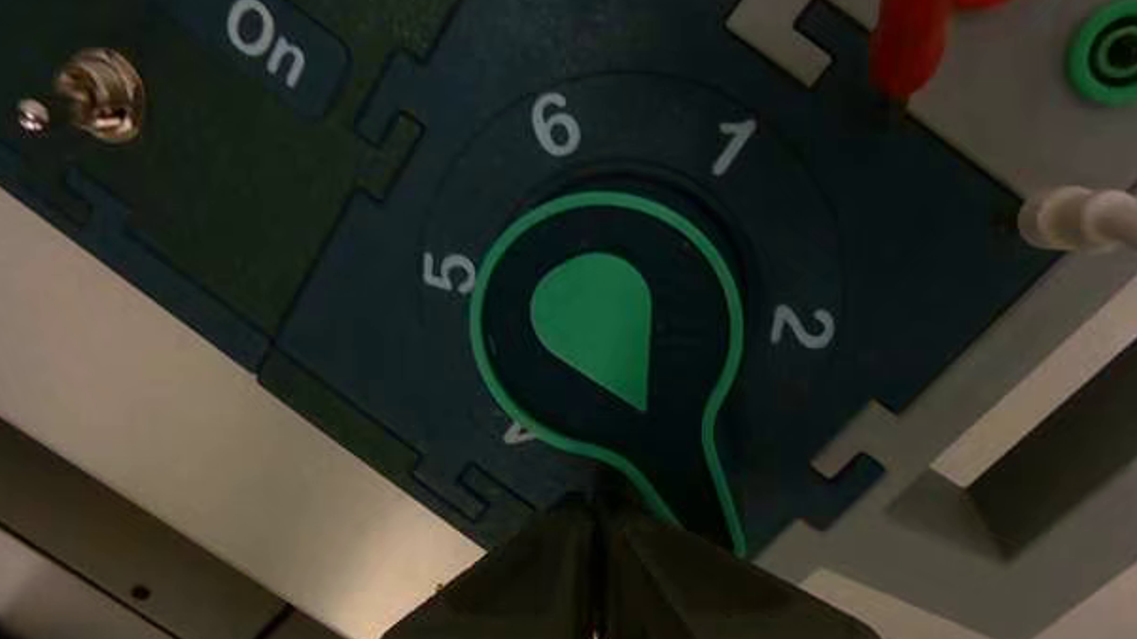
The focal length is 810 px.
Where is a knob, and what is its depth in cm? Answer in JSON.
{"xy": [604, 326], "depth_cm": 12.0}
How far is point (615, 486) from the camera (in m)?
0.142
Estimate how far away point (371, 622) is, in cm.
29.6
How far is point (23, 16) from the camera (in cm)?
14.9
